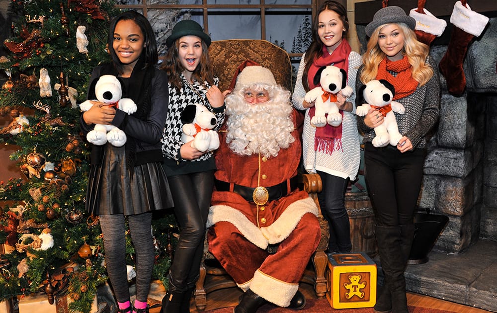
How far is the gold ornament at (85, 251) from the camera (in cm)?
265.8
